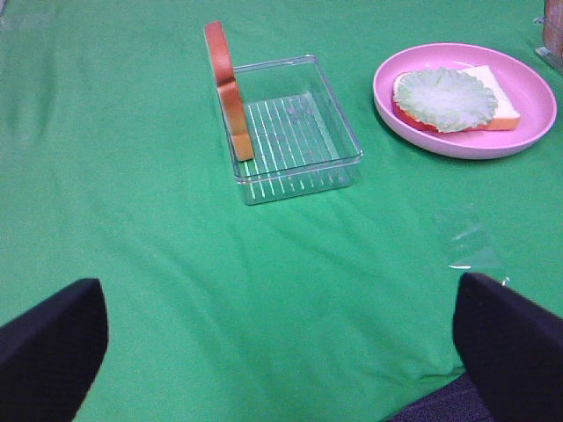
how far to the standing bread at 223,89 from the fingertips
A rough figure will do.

338 millimetres

